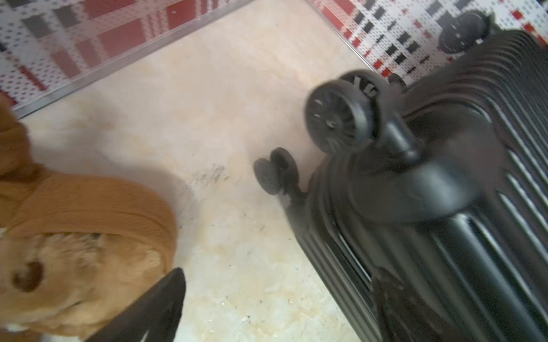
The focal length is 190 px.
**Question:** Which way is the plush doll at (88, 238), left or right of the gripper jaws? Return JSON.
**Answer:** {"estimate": "left"}

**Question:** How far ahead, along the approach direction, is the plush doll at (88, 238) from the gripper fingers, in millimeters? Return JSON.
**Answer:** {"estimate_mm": 36}

